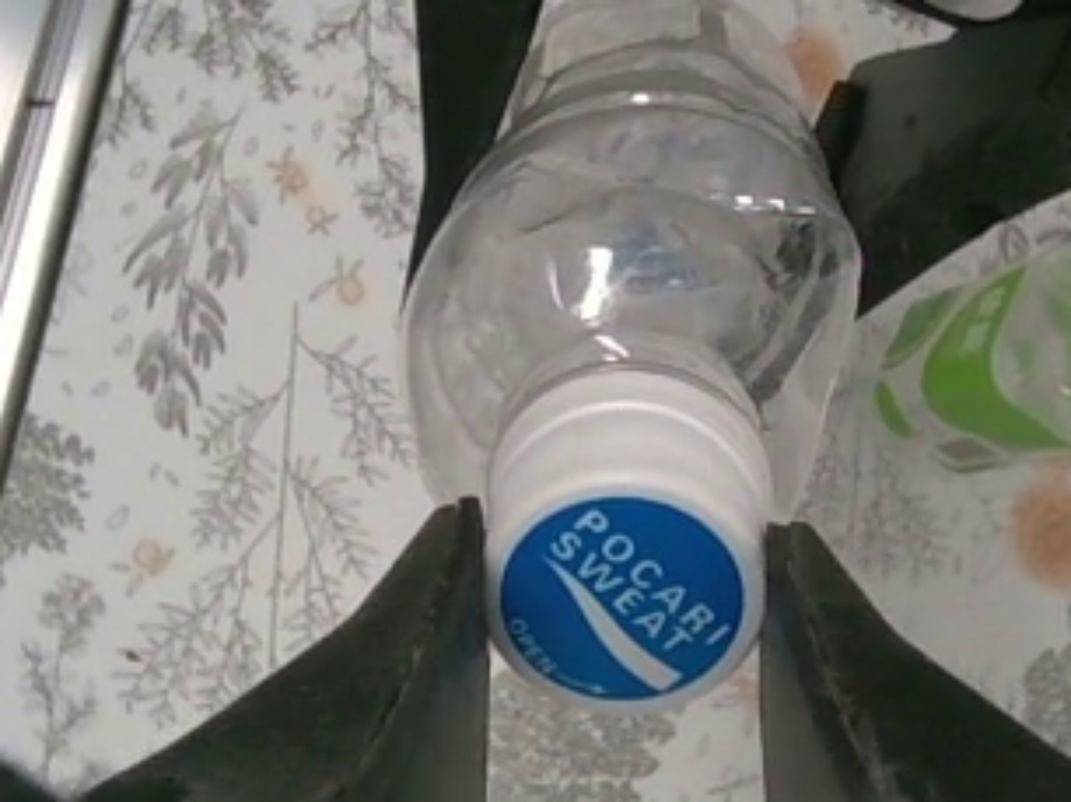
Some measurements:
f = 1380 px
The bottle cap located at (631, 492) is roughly 3 cm across.
